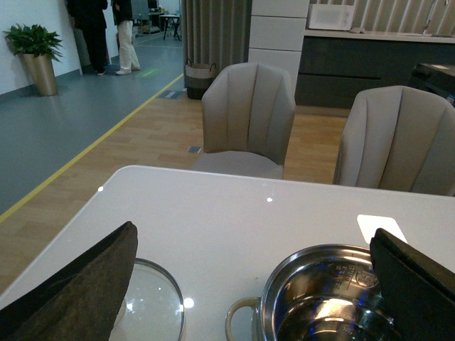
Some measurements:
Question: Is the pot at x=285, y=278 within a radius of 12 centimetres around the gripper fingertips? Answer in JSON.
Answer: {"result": false}

